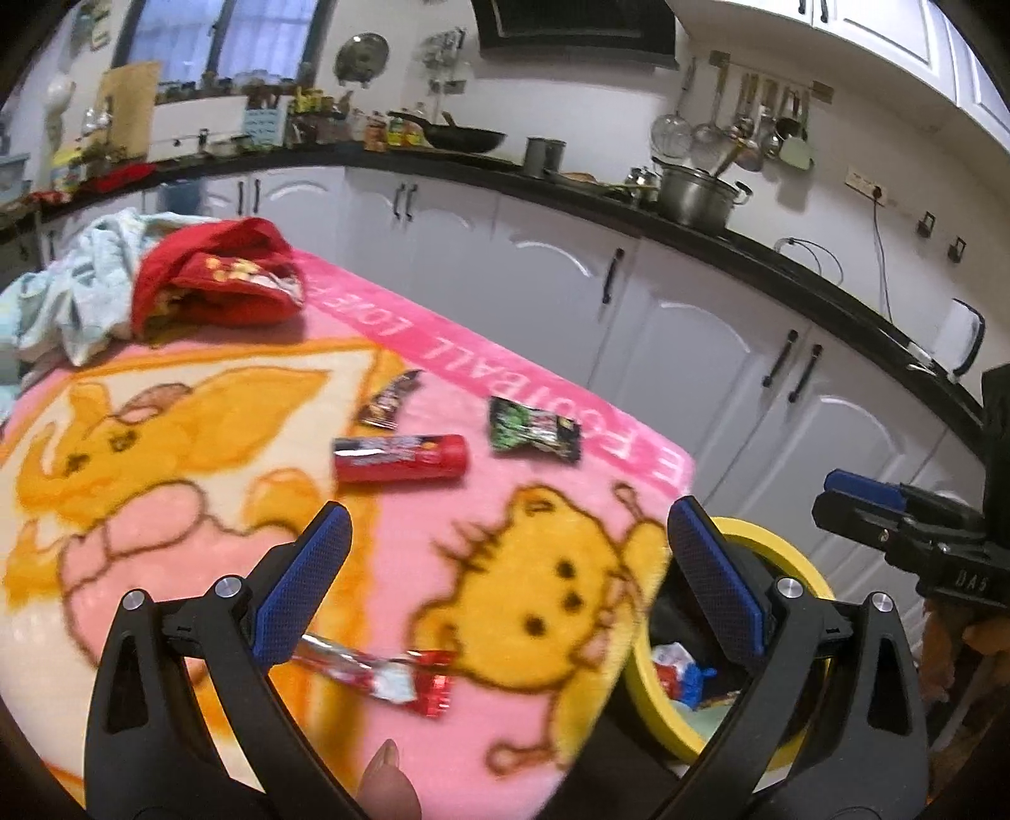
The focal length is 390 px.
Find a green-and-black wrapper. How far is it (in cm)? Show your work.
Position in the image: (535, 431)
Edges: (488, 424), (581, 436)
Size in the image = sqrt((581 - 488)^2 + (436 - 424)^2) = 94 px
Real size: about 7.8 cm
Depth = focal length * real size / size in the image = 390 * 7.8 / 94 = 32.4 cm
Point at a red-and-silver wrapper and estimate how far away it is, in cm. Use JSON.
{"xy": [386, 679], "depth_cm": 13.5}
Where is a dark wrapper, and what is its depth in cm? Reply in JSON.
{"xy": [390, 399], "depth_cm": 30.4}
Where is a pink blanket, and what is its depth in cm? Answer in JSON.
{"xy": [569, 404], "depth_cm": 38.2}
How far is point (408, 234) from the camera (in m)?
1.166
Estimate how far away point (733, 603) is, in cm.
7.0
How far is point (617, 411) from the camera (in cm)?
39.2
